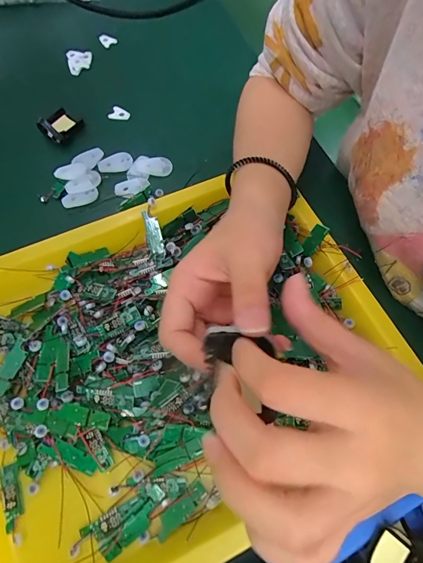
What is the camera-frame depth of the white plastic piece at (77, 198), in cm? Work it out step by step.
Edges: (61, 203), (98, 194)
Real size across the line of sight ≈ 3.9 cm
Apparent size = √((98 - 61)² + (203 - 194)²) = 38 px
Focal length ≈ 350 px
Depth = focal length · real size / apparent size = 350 · 3.9 / 38 = 35.9 cm
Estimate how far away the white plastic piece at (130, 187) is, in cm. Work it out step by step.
Edges: (115, 194), (148, 181)
Real size across the line of sight ≈ 3.7 cm
Apparent size = √((148 - 115)² + (194 - 181)²) = 35 px
Depth = focal length · real size / apparent size = 350 · 3.7 / 35 = 37.0 cm
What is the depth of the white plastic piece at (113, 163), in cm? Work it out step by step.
Edges: (97, 167), (133, 159)
Real size across the line of sight ≈ 3.8 cm
Apparent size = √((133 - 97)² + (167 - 159)²) = 37 px
Depth = focal length · real size / apparent size = 350 · 3.8 / 37 = 35.9 cm
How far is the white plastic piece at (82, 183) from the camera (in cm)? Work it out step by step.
Edges: (66, 192), (100, 174)
Real size across the line of sight ≈ 3.8 cm
Apparent size = √((100 - 66)² + (192 - 174)²) = 38 px
Depth = focal length · real size / apparent size = 350 · 3.8 / 38 = 35.0 cm
